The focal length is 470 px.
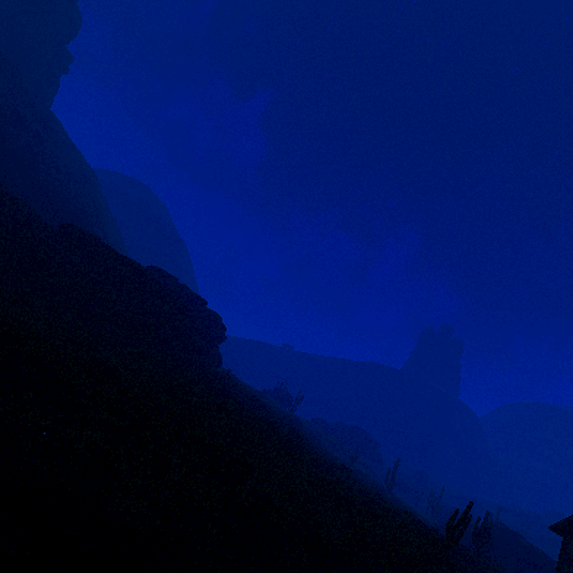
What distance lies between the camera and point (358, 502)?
892 inches

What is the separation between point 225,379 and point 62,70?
48.6m

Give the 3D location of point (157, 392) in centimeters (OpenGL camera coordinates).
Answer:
(-524, -449, -1962)

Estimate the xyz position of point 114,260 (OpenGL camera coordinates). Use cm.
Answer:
(-1252, 153, -3726)

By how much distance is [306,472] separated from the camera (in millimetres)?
21583

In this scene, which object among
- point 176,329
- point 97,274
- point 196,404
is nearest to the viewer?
point 196,404

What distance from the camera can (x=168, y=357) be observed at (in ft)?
102

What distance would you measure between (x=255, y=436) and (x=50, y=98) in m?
61.4

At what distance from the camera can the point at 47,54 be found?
217 ft

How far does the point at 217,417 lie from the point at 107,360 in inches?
221

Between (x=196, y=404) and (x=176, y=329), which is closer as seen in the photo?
(x=196, y=404)

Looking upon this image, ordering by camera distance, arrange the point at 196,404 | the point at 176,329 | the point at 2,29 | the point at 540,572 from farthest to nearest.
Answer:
the point at 2,29 > the point at 540,572 > the point at 176,329 > the point at 196,404

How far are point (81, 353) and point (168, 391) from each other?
4.52 meters

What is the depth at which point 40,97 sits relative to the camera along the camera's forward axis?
6094cm

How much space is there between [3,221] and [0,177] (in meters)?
16.1

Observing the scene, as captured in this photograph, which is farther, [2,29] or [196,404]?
[2,29]

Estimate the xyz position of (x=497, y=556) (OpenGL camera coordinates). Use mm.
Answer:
(21486, -27598, -42263)

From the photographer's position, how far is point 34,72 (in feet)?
213

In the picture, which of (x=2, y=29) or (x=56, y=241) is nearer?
(x=56, y=241)

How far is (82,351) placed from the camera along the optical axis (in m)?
20.6

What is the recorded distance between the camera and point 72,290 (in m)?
27.8

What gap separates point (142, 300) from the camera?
119 feet

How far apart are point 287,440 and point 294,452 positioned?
0.95m
